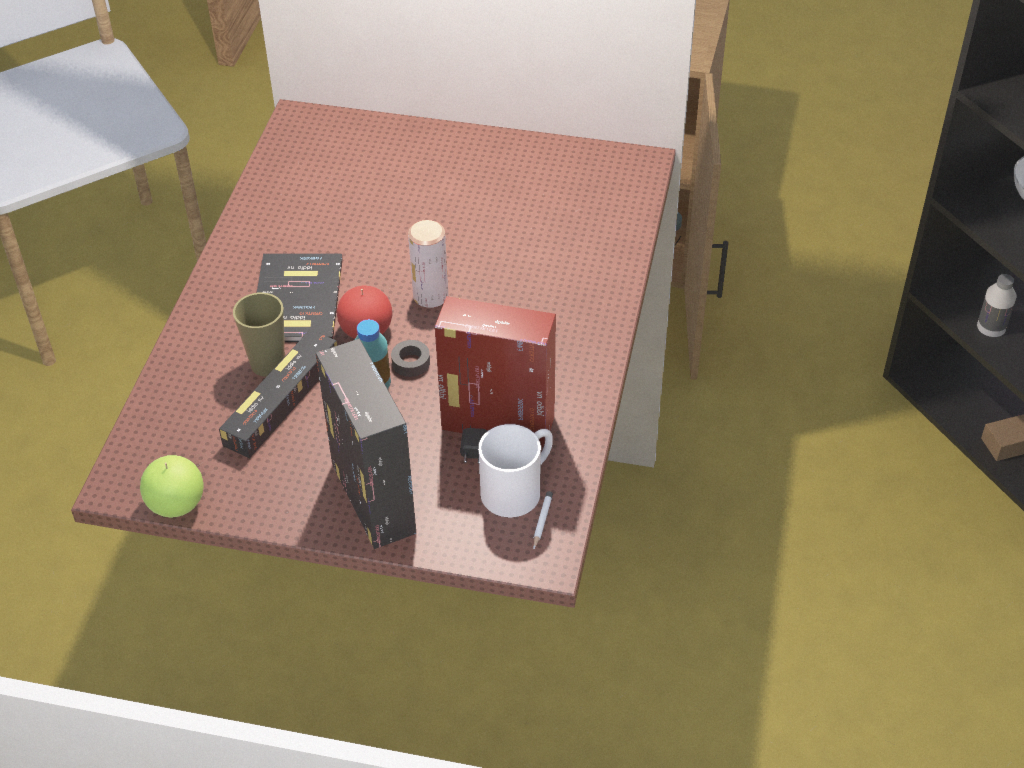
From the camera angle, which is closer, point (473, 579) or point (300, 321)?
point (473, 579)

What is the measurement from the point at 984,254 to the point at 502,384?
59.84 inches

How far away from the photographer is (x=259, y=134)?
3926mm

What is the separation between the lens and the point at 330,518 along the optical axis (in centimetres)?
207.8

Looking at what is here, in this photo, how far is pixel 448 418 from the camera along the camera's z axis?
2.158 metres

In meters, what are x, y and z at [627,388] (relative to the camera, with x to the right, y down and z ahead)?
(0.223, 0.009, 3.034)

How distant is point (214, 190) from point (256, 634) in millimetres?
1286

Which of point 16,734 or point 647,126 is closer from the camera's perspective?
point 16,734

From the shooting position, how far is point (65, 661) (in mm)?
2895

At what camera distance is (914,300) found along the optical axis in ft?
10.317

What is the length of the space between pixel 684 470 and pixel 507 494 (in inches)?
47.14

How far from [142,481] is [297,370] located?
0.281 metres

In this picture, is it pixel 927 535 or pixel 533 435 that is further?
pixel 927 535

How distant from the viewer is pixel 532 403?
209.4cm

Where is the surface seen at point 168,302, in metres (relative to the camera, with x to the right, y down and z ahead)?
(-0.770, -0.183, 3.526)

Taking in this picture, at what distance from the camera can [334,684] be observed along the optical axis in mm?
2856

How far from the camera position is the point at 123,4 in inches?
169.80

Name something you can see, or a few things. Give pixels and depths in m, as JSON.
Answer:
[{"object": "mug", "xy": [511, 454], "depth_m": 2.100}, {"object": "pen", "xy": [542, 517], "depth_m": 2.064}]
